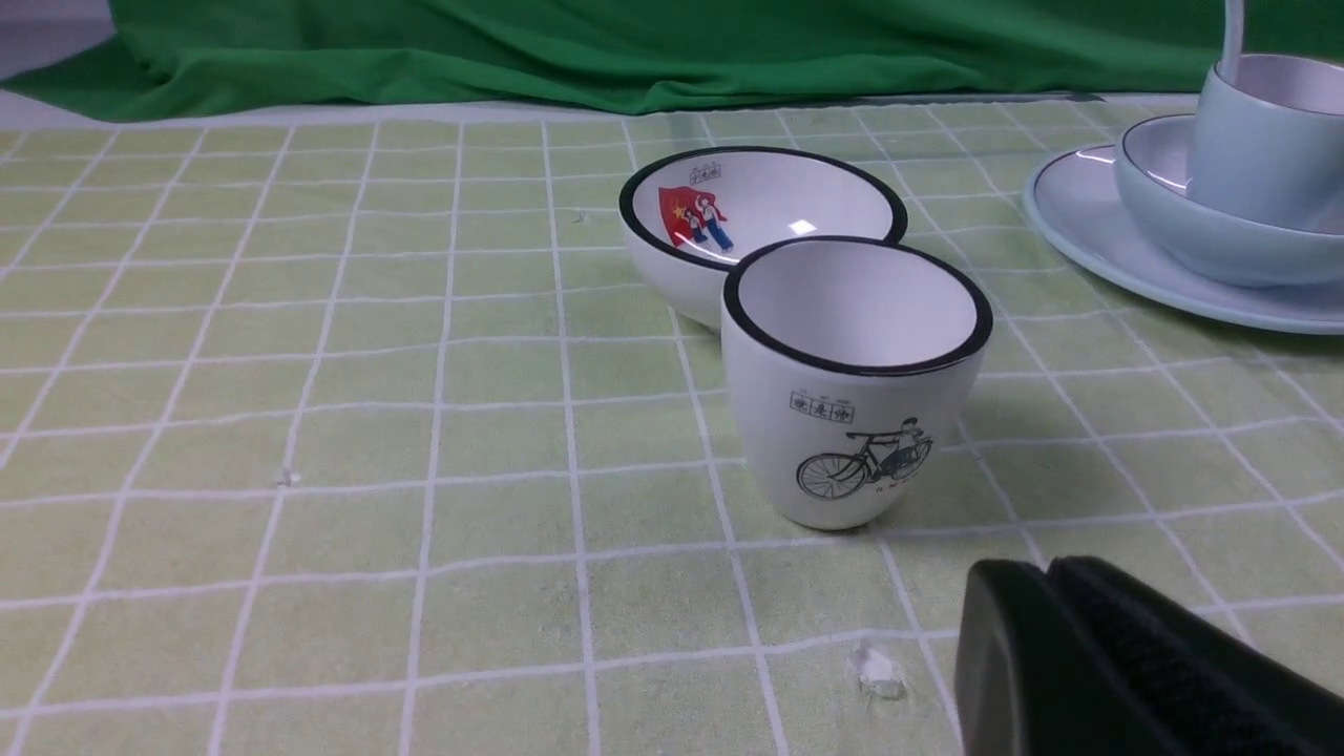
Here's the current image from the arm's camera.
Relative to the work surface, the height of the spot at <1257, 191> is 5.3 cm.
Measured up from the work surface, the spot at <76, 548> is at 0.0 cm.
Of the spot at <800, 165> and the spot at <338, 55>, the spot at <800, 165> is higher.
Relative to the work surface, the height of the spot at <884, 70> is 1.6 cm.
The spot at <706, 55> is 2.2 cm above the work surface.
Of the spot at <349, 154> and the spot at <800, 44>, the spot at <349, 154> is lower.
